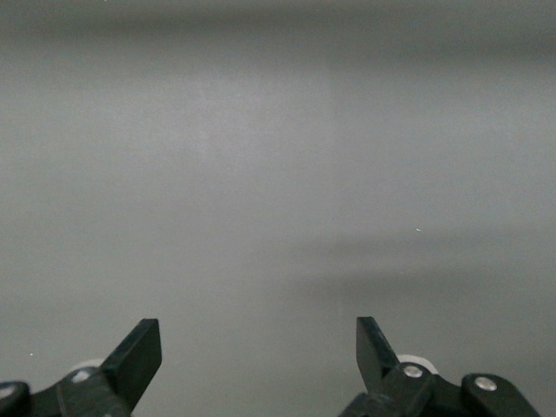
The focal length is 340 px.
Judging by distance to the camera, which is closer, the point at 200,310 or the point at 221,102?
the point at 221,102

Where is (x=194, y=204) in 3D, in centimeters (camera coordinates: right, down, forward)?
(-14.5, -1.3, 56.6)

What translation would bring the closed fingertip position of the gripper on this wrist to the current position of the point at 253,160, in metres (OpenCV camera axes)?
(-0.035, -0.148, 0.390)

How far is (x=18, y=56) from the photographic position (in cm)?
53.9

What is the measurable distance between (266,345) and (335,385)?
147 mm

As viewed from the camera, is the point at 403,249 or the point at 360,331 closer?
the point at 360,331

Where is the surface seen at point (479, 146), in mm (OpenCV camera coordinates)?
(324, -107, 544)

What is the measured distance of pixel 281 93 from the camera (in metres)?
0.539

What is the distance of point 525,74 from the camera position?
1.729 feet

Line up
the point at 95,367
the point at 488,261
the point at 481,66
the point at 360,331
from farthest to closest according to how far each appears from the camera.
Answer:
the point at 488,261, the point at 481,66, the point at 360,331, the point at 95,367

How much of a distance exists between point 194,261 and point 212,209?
9.5cm

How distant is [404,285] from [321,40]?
16.79 inches

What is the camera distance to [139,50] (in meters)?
0.534

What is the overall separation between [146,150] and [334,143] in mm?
311

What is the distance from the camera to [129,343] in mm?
126

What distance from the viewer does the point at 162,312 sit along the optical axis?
0.593 metres

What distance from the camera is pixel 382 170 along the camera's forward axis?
55.2 cm

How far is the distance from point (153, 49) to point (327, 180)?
0.349 metres

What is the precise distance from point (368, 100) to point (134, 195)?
1.368ft

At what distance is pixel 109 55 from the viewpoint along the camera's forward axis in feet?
1.758

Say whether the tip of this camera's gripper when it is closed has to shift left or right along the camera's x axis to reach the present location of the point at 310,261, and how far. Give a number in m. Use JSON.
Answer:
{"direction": "right", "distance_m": 0.061}

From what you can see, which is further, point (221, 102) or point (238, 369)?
point (238, 369)

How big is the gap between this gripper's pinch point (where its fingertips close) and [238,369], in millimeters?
498

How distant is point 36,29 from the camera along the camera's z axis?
1.748 ft

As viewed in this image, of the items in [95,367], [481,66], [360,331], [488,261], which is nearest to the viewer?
[95,367]

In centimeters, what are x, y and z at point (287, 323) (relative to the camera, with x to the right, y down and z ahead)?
(1.1, 19.6, 59.1)

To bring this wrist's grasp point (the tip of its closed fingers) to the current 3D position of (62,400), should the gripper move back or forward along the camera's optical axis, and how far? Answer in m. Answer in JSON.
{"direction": "back", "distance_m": 0.069}
